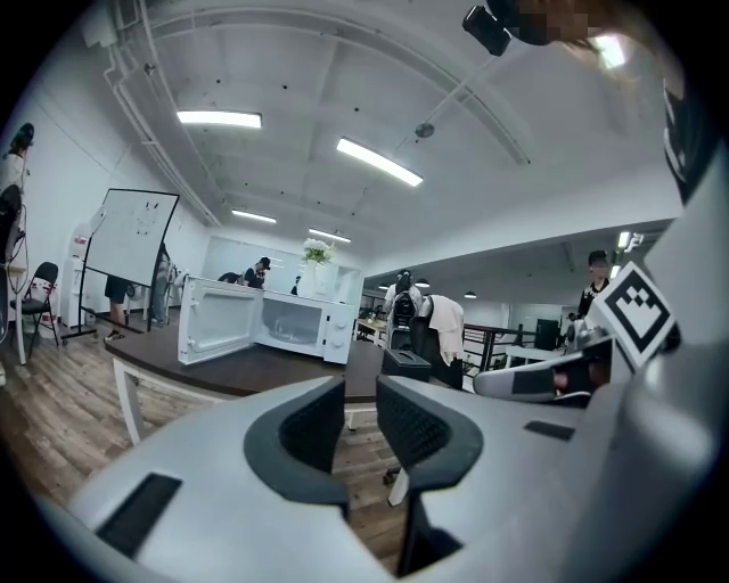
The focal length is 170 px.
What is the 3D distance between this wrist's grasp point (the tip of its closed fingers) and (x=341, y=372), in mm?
563

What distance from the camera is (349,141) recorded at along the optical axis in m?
1.611

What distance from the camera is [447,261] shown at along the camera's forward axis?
3.291 metres

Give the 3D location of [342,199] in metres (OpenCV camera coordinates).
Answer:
(-0.602, -2.543, 4.438)

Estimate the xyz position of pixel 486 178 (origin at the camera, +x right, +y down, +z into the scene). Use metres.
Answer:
(2.145, -1.973, 2.301)

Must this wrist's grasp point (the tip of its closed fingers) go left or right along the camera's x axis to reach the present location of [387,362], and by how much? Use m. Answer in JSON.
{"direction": "right", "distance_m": 0.088}

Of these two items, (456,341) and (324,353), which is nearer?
(324,353)

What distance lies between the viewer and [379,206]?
4.464 meters

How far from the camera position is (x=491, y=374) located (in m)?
0.125

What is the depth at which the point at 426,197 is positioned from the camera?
3.648 meters

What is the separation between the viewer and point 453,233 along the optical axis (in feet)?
9.906

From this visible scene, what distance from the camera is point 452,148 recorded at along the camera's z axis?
215.6cm

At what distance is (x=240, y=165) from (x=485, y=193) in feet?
17.276

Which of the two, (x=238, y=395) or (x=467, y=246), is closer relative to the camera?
(x=238, y=395)

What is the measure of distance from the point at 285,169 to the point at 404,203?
3038 millimetres

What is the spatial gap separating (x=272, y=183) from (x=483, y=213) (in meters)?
4.939

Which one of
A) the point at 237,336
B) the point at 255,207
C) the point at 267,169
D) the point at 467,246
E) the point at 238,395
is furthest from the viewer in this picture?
the point at 255,207

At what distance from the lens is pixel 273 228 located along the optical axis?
16.486 ft

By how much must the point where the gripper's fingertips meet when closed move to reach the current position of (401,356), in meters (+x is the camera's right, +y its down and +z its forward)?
(0.133, 0.195, 0.504)

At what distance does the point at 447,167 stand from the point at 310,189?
3347mm

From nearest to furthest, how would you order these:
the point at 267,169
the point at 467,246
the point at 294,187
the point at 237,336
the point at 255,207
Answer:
1. the point at 237,336
2. the point at 467,246
3. the point at 267,169
4. the point at 294,187
5. the point at 255,207

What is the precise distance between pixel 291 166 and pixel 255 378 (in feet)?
14.381

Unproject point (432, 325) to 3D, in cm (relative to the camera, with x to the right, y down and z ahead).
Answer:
(40.6, 20.3, 97.1)

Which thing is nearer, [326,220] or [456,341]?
[456,341]

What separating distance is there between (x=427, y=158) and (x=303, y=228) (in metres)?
4.268

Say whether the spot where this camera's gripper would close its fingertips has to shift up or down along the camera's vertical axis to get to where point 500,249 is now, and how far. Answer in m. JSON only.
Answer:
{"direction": "up", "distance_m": 0.697}

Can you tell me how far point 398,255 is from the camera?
4.694 meters
